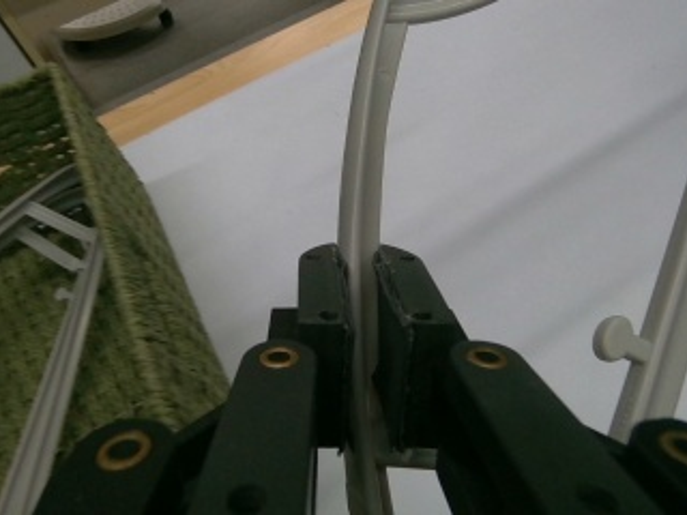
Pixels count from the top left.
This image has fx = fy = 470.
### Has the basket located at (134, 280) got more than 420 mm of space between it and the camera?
No

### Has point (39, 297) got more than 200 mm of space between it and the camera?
Yes

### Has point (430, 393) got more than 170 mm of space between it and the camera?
No

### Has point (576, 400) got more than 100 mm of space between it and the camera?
Yes

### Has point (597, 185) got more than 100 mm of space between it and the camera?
Yes

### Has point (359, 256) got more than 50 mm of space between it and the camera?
Yes

